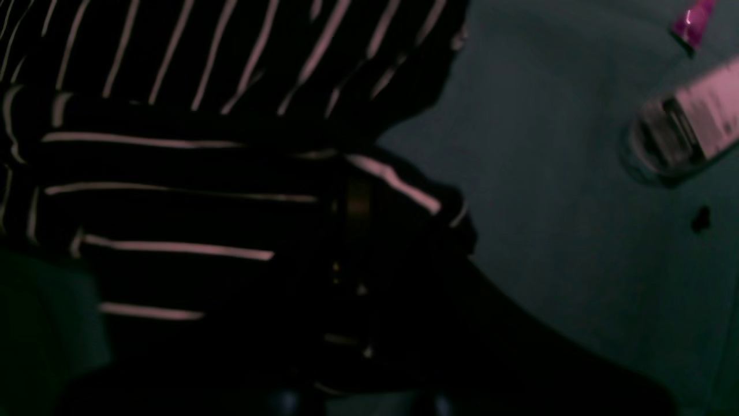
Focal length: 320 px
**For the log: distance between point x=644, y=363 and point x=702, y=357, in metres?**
0.043

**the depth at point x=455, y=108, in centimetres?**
20.4

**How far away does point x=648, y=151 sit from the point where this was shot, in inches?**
8.3

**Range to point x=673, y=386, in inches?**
7.8

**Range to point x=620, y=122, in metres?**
0.213

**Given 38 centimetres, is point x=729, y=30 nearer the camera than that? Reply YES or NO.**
YES

